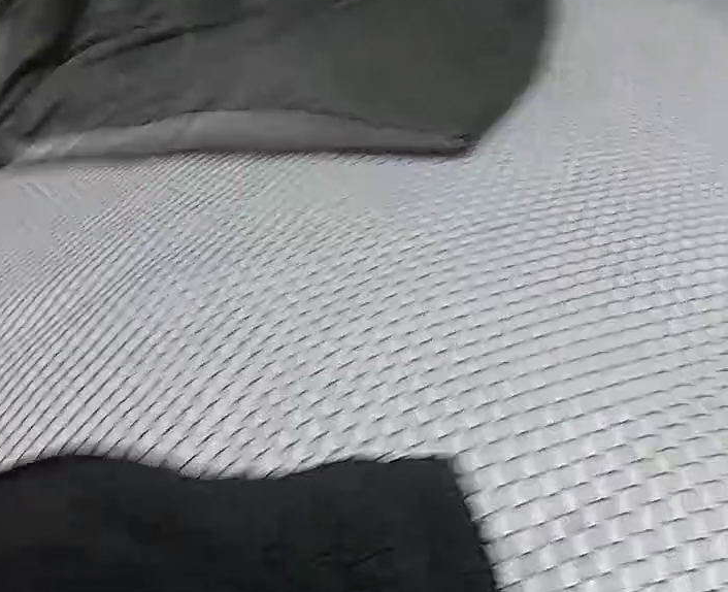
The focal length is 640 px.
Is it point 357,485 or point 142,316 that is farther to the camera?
point 142,316

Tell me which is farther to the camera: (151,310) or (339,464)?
(151,310)

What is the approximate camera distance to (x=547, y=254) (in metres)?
0.27

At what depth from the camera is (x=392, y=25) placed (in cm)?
49.9

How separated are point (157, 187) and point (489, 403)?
283 mm

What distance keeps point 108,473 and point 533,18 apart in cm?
55.4

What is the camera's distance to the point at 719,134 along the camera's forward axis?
368 millimetres

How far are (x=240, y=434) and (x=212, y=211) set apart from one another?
0.17 metres

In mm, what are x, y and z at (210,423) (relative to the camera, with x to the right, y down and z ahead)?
(-57, 45, 227)

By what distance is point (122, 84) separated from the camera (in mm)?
497

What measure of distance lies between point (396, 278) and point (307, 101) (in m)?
0.18

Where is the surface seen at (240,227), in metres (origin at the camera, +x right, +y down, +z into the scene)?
(-0.065, -0.038, 0.333)

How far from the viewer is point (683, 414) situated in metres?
0.19

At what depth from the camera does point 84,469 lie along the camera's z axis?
8.38 inches

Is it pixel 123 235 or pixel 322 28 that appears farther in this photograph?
pixel 322 28

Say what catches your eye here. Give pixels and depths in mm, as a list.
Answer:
- grey duvet (244, 12): 578 mm

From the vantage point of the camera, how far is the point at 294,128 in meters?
0.39

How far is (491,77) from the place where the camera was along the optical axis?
42.9 centimetres
